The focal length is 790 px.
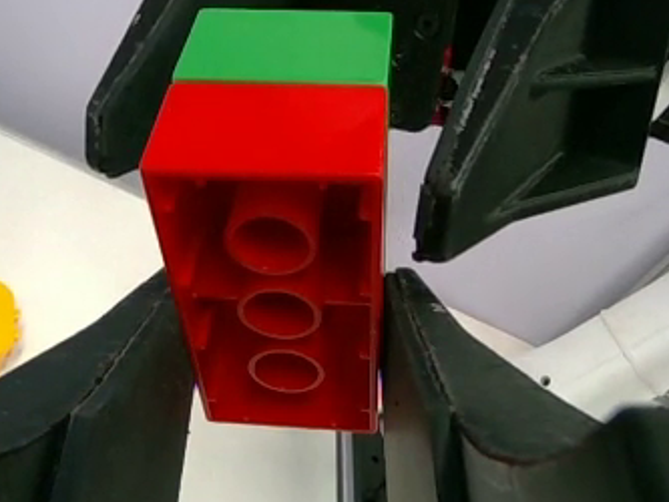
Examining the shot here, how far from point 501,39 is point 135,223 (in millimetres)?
587

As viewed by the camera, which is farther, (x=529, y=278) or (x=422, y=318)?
(x=529, y=278)

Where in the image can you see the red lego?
(276,282)

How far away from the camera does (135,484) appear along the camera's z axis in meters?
0.100

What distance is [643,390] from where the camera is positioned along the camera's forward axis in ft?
1.599

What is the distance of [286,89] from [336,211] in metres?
0.018

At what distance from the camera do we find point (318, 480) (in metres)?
0.594

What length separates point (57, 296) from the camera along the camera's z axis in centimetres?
57.3

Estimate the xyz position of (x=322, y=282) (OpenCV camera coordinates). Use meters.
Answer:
(-0.002, 0.004, 0.114)

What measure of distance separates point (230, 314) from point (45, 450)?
58 millimetres

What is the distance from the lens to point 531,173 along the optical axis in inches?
5.66

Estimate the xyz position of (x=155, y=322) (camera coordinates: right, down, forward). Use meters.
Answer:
(-0.026, 0.010, 0.113)

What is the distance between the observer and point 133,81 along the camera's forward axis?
0.423 ft

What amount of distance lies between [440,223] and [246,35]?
41mm

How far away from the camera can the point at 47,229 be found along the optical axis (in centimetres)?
61.2

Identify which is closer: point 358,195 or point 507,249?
point 358,195

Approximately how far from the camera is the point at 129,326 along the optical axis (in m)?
0.109

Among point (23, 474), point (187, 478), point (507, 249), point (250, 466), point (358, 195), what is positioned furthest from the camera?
point (507, 249)
